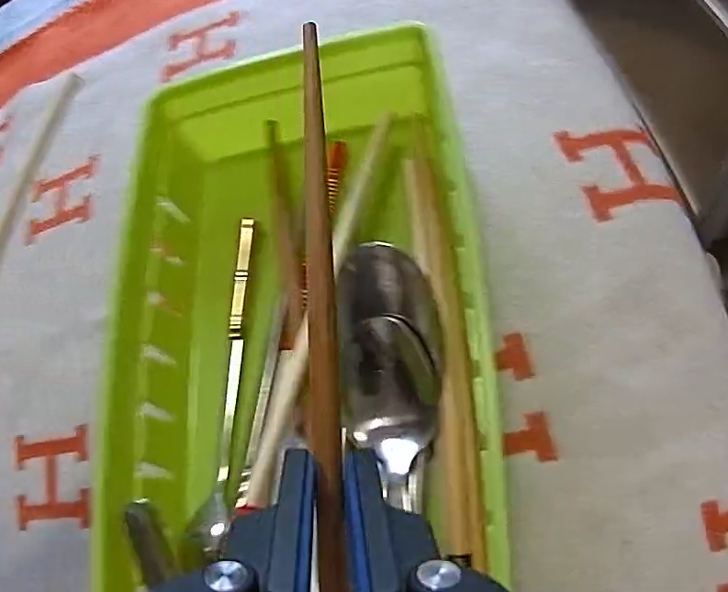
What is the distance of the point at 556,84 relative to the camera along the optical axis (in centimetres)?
22.1

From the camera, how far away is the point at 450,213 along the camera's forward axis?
0.179m

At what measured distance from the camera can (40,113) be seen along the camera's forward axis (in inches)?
12.12

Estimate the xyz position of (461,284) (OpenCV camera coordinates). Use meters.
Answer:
(0.030, -0.004, 0.171)

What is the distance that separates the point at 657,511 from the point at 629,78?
34.13 inches

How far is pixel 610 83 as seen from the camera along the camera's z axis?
0.217 meters

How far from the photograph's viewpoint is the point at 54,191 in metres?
0.271

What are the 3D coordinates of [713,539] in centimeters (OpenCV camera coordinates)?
(11.1, 7.4, 13.9)

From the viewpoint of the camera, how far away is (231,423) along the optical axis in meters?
0.189

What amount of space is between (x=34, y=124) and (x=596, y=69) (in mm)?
326

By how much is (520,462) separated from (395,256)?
7.5 cm

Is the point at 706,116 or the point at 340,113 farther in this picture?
the point at 706,116

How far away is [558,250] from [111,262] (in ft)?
0.625

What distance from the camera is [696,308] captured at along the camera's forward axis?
0.171m

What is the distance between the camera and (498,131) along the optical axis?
21.7cm

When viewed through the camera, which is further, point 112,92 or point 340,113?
point 112,92

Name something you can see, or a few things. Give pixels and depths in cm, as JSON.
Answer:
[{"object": "shiny steel spoon", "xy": [386, 321], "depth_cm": 16.5}, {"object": "dark brown wooden chopstick", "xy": [322, 275], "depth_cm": 14.5}, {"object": "gold-trimmed handle", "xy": [241, 284], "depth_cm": 20.6}]

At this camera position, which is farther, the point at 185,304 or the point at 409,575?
the point at 185,304
